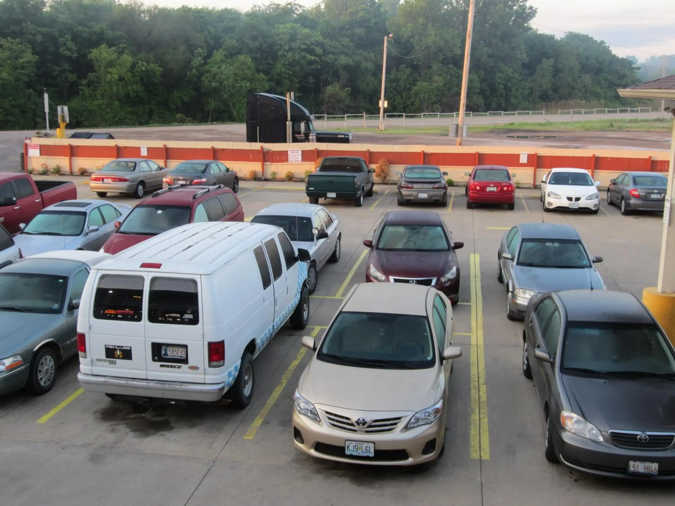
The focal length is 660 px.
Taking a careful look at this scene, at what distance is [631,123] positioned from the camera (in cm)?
6750

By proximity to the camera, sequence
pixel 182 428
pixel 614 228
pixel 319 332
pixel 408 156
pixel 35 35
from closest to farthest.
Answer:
pixel 182 428 → pixel 319 332 → pixel 614 228 → pixel 408 156 → pixel 35 35

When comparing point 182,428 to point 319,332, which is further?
point 319,332

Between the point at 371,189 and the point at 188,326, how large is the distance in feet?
61.7

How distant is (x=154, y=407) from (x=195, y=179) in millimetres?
15953

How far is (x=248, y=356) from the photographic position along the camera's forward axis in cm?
822

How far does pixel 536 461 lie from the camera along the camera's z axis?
279 inches

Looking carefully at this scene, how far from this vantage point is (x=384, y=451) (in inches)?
255

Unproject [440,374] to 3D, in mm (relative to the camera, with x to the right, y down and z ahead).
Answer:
(1131, 1336, 7203)

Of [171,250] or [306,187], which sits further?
[306,187]

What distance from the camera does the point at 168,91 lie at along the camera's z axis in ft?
258

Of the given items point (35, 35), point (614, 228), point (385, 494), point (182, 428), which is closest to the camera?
point (385, 494)

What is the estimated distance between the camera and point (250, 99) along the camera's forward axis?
37.6 metres

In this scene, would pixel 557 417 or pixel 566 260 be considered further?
pixel 566 260

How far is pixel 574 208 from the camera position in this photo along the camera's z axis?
2203 centimetres

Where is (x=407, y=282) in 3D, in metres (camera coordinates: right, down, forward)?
(1.23, 0.51, 11.61)

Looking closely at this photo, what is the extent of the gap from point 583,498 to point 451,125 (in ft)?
94.8

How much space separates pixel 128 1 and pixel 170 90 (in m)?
12.5

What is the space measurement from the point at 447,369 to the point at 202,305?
295 centimetres

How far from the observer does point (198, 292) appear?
7262mm

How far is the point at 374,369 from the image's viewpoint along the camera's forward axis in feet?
23.6

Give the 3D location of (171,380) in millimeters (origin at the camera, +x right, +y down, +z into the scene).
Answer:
(-1879, 1445, 7449)

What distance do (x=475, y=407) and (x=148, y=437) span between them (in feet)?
13.2
